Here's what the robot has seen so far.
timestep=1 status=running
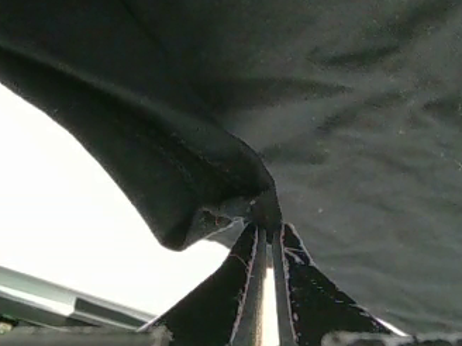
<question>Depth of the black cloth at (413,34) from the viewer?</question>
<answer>199 millimetres.</answer>
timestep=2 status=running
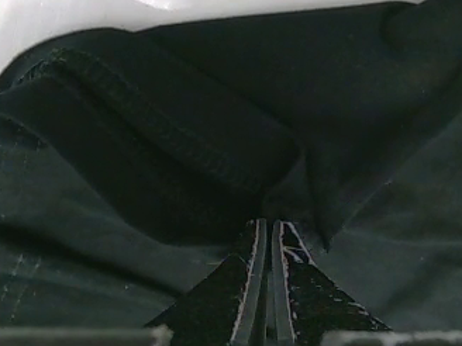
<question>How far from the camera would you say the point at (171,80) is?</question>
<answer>168 millimetres.</answer>
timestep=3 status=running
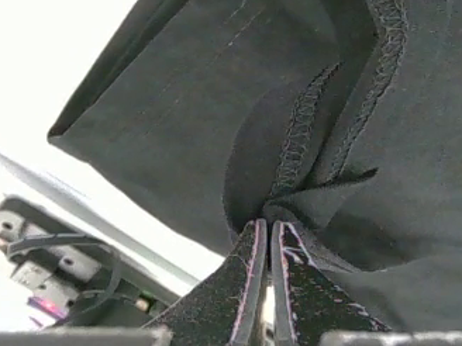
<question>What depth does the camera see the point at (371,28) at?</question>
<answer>193 millimetres.</answer>
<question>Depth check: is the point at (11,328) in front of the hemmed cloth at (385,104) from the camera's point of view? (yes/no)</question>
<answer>No.</answer>
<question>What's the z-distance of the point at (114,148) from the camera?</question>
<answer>253 millimetres.</answer>
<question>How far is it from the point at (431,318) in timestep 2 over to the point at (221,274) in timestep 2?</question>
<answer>165 millimetres.</answer>
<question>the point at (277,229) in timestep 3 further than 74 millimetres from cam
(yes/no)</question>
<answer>Yes.</answer>
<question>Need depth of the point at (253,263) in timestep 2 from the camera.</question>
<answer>110 millimetres.</answer>
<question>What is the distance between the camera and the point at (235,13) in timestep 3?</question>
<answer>211 millimetres.</answer>
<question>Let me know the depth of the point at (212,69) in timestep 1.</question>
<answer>220 millimetres.</answer>
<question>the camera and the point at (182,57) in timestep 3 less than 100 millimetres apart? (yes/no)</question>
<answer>No.</answer>
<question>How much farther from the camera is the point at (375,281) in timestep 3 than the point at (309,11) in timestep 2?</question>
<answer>145 millimetres.</answer>
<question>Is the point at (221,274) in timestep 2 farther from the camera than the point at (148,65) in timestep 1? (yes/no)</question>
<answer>No.</answer>
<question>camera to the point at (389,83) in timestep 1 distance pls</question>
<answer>218 millimetres.</answer>
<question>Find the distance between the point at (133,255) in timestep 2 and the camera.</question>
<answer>221 millimetres.</answer>
